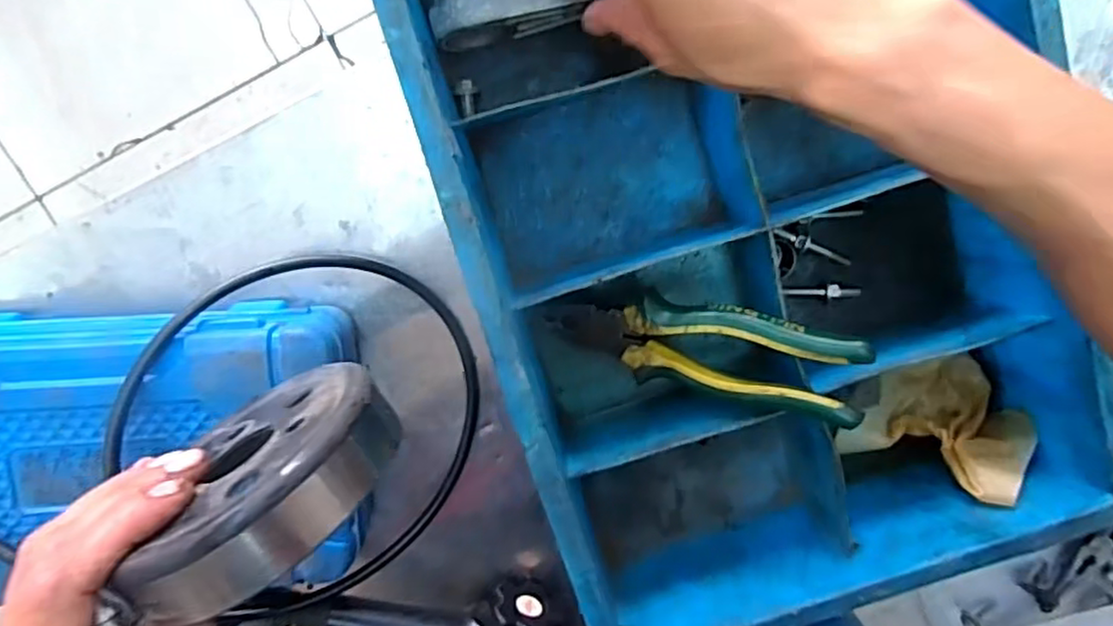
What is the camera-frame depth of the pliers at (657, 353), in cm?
38.1
